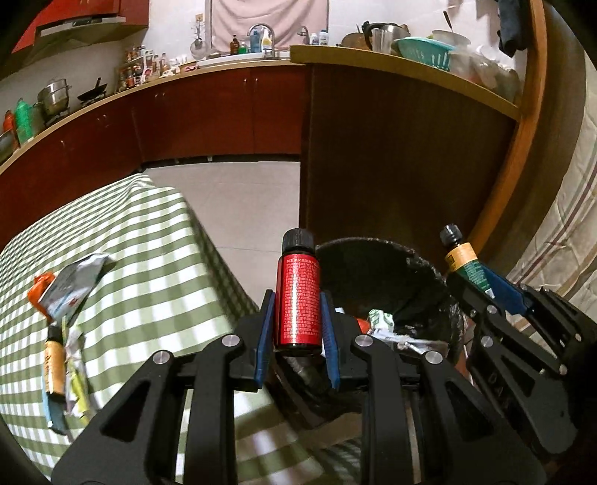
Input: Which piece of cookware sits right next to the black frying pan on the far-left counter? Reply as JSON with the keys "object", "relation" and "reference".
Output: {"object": "metal pot", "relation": "next to", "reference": "black frying pan"}
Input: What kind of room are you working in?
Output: A home kitchen
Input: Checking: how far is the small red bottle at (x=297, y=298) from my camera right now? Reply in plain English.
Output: Somewhere near 4.2 in.
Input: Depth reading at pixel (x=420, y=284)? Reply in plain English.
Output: That's 11.2 in.
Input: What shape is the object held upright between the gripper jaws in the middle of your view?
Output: It is a cylinder with a narrower rounded cap on top.
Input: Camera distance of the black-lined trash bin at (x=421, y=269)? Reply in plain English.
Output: 10.9 in.
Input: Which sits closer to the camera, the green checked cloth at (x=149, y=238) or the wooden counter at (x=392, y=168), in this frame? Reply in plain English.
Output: That would be the green checked cloth.
